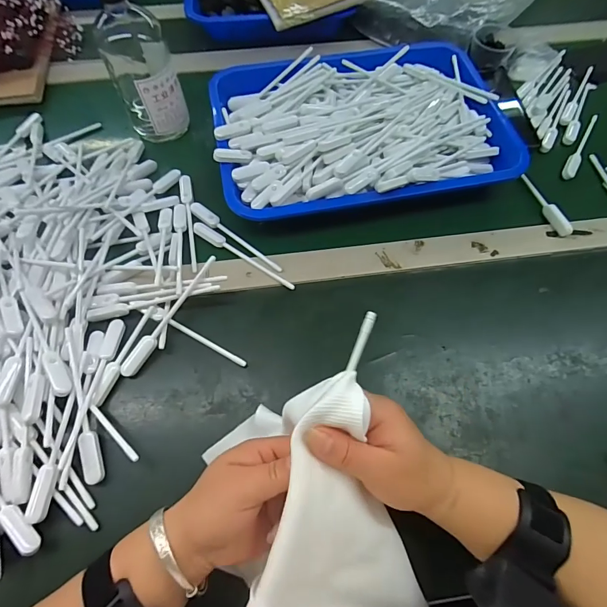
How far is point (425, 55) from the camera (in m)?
0.462
